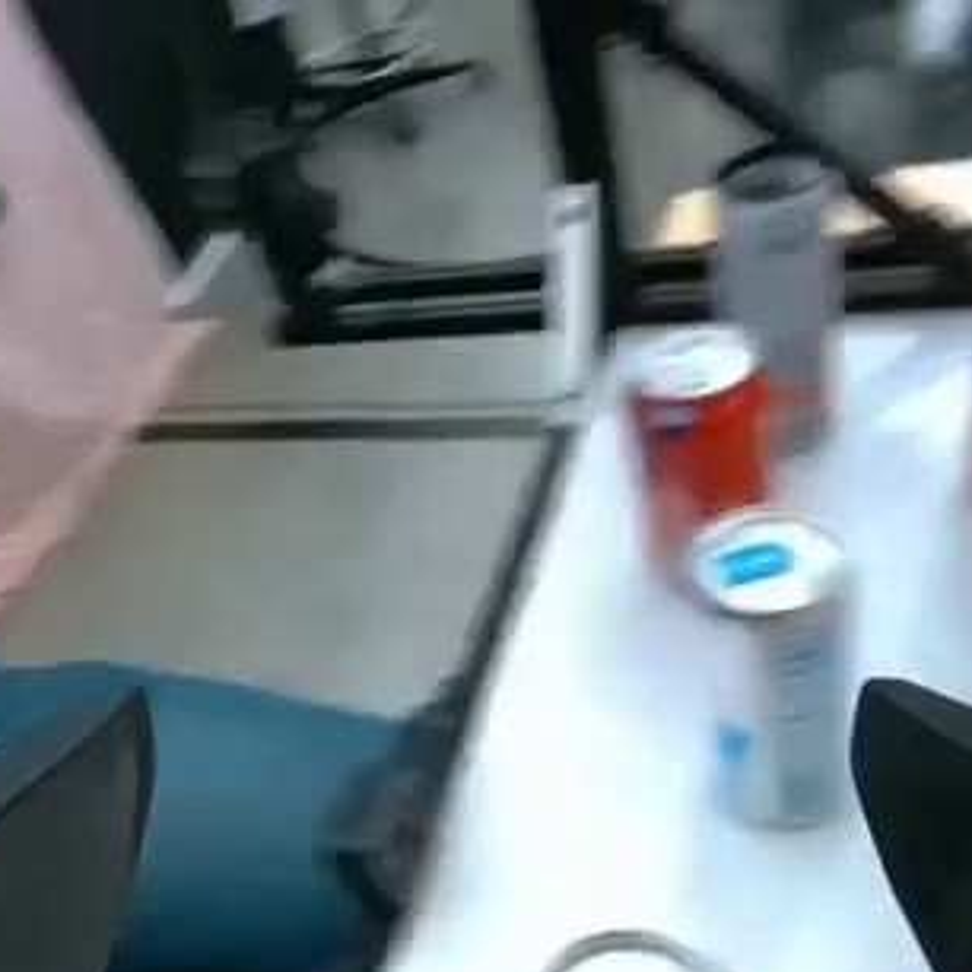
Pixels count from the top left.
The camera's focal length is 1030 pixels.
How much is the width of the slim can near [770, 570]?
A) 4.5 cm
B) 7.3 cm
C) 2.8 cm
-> A
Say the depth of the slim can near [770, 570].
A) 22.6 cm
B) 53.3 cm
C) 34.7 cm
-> C
